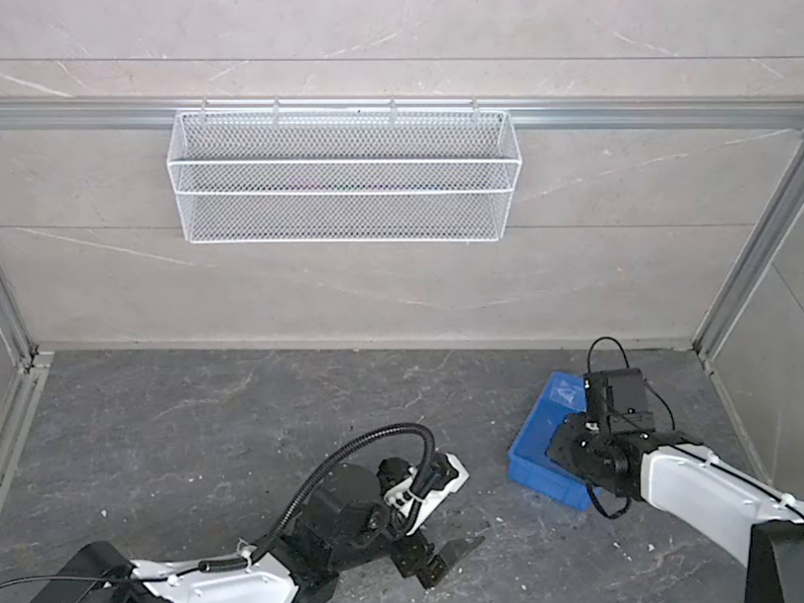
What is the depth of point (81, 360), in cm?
122.2
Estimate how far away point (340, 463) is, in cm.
71.8
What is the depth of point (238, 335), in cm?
126.2
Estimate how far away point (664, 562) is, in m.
0.980
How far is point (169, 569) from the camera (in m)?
0.554
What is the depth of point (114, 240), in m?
1.104
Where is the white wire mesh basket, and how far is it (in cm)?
(439, 187), 90.0 cm
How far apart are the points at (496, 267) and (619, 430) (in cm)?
46.3
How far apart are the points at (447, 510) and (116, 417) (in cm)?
53.7
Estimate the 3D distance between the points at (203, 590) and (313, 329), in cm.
75.7
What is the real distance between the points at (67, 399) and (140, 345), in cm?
16.4
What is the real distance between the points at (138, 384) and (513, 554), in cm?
65.0
